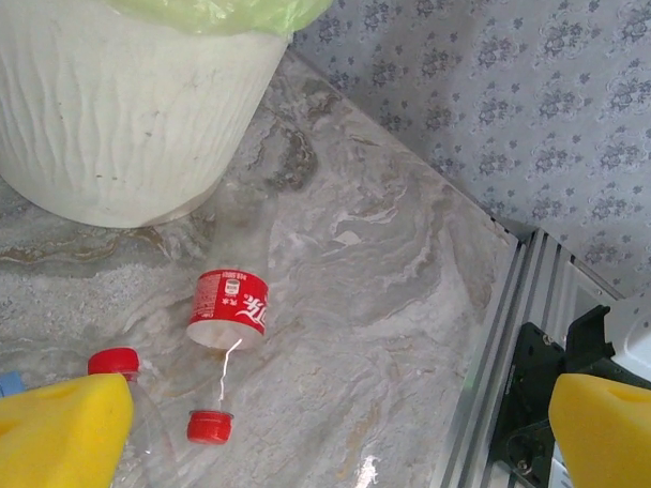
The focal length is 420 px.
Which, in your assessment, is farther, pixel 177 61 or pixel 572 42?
pixel 572 42

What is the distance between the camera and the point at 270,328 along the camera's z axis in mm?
402

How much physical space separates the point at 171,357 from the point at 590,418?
331 mm

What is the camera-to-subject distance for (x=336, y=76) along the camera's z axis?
727mm

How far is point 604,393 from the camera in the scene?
0.08 m

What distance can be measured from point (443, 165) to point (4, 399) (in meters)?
0.72

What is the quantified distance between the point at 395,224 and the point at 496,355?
0.675ft

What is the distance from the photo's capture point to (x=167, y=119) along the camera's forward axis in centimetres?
28.0

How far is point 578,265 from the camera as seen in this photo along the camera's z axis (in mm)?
688

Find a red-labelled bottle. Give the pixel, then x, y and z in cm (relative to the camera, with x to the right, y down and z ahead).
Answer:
[228,304], at (-7.5, 4.7, 32.9)

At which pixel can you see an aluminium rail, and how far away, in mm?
[489, 390], 480 mm

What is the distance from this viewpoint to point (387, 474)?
37.5 cm

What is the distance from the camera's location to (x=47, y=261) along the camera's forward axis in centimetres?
34.8

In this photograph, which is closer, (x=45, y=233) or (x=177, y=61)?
(x=177, y=61)

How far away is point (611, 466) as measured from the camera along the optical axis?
73mm

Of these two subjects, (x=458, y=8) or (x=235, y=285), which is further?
(x=458, y=8)

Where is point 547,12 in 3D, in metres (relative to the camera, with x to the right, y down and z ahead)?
(0.286, -0.299, 0.527)

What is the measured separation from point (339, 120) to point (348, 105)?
0.151 feet

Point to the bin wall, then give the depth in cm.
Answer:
(115, 111), 26.3 cm

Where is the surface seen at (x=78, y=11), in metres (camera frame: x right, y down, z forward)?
(-0.119, -0.113, 0.202)
